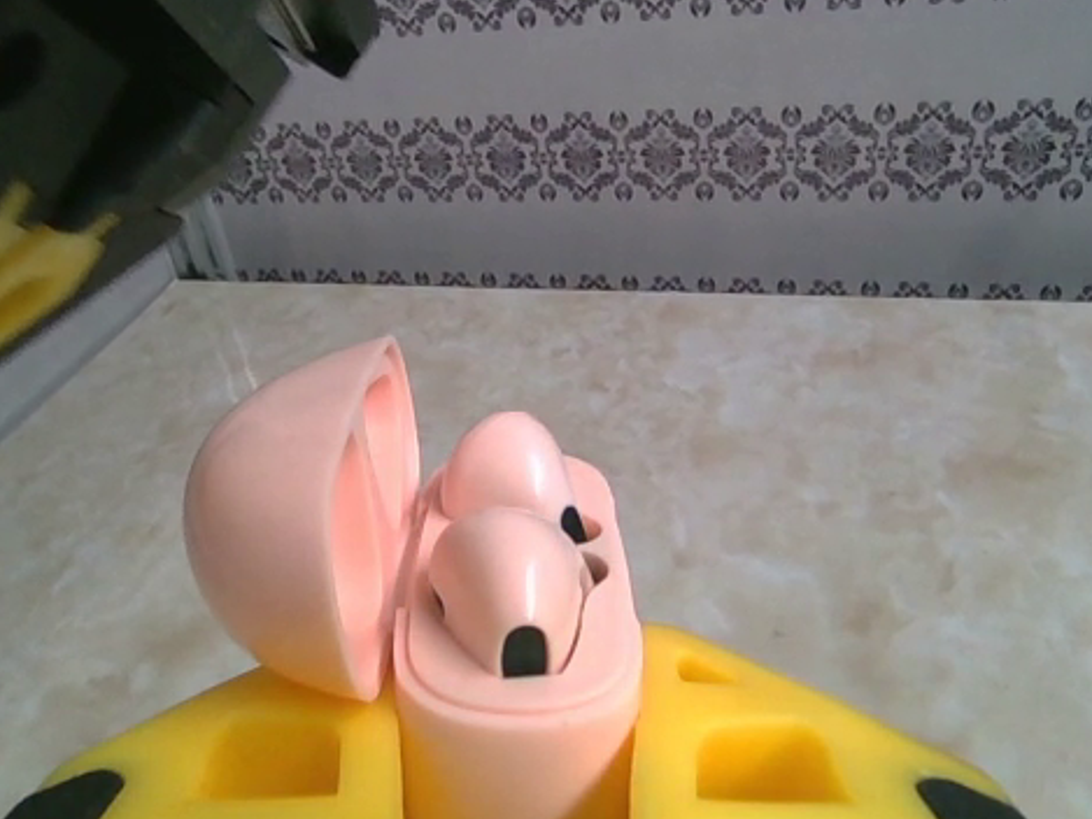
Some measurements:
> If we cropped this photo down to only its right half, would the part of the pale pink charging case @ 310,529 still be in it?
no
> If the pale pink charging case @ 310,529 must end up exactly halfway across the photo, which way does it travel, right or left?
right
